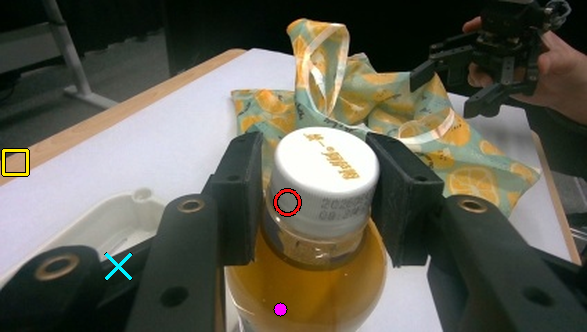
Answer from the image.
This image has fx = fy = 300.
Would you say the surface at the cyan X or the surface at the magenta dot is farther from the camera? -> The surface at the magenta dot is further away.
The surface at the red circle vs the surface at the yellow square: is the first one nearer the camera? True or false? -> True
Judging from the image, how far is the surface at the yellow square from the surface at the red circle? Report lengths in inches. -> Best guess: 15.6 inches.
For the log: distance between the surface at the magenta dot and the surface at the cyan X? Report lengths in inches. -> Straight line: 1.9 inches.
